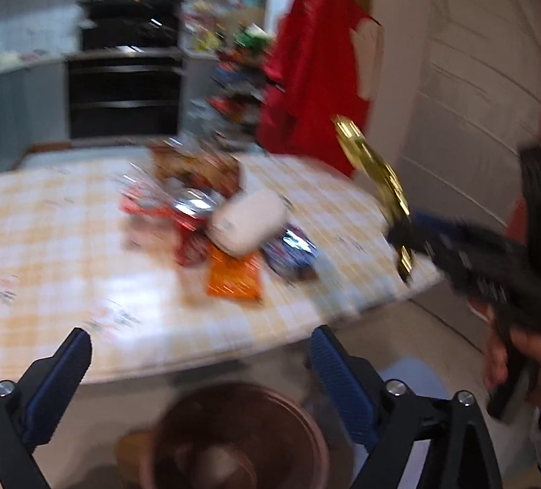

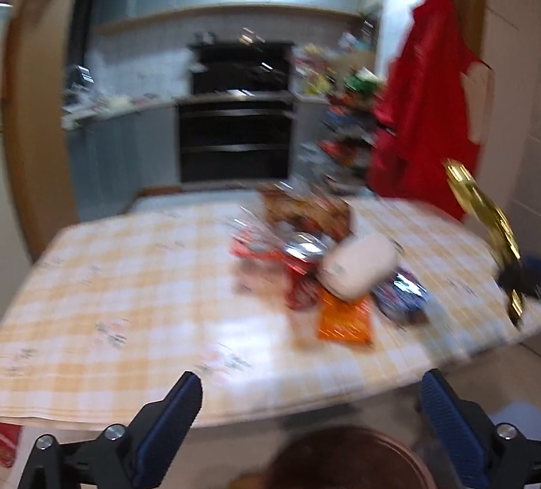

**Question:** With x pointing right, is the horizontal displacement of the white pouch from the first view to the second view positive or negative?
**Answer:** Positive.

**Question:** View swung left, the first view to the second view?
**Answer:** Yes.

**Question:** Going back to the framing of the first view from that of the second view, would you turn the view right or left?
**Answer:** Right.

